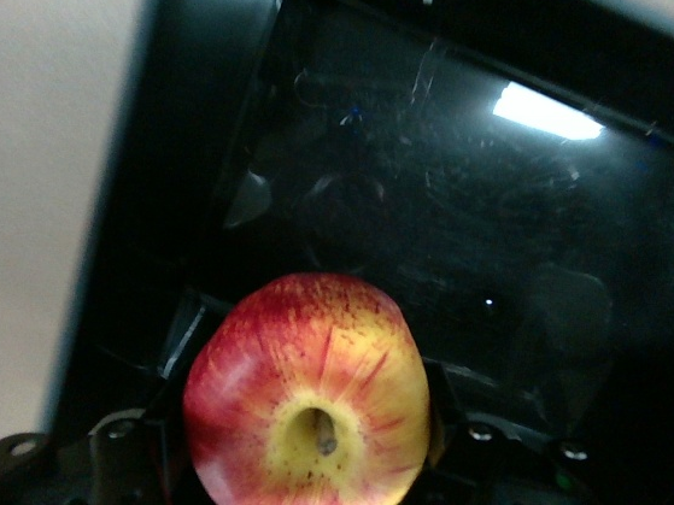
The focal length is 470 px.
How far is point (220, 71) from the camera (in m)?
0.180
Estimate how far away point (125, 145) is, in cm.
13.1
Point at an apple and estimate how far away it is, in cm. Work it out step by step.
Location: (308, 395)
Opposite edges: (185, 388), (427, 388)
Span in the image = 427 - 185 = 242 px
True span ≈ 6.7 cm
Depth = focal length × true span / span in the image = 470 × 6.7 / 242 = 13.0 cm
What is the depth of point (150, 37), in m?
0.121
